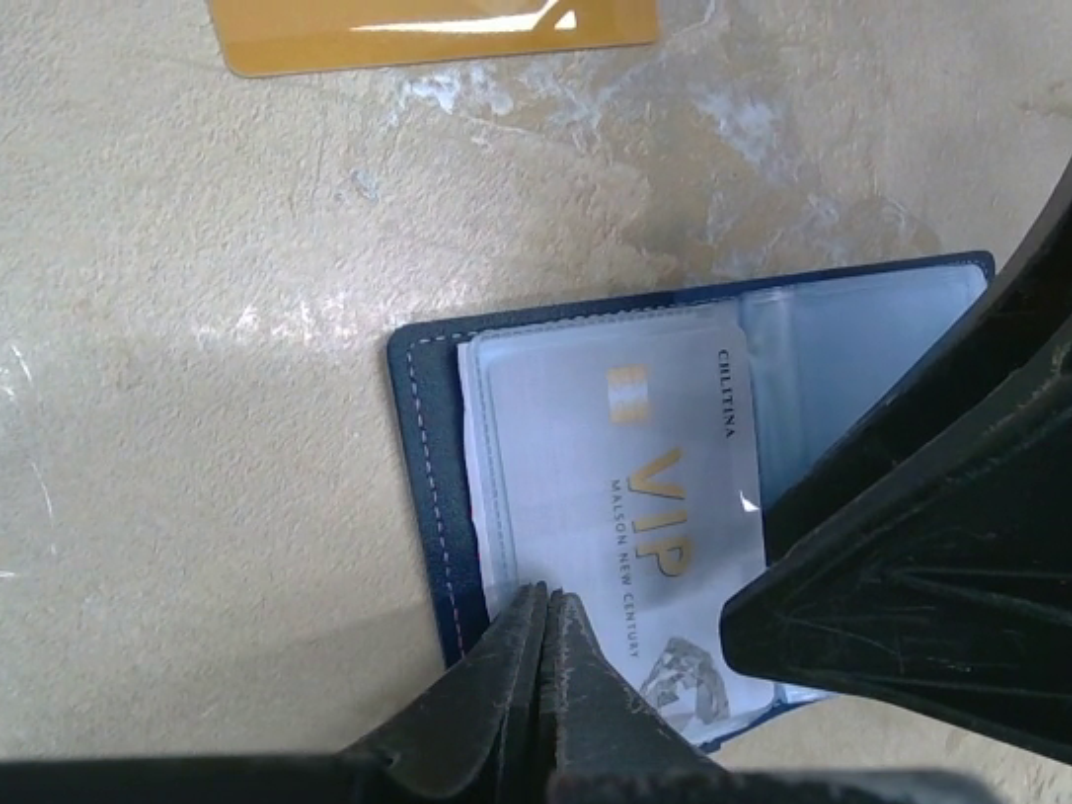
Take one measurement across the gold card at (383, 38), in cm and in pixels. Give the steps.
Real span ≈ 8.4 cm
Endpoints: (220, 38), (656, 38)
Span in the image = 656 - 220 = 436 px
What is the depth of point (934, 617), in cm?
11.6
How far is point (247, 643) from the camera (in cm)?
13.5
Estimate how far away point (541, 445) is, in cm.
14.8
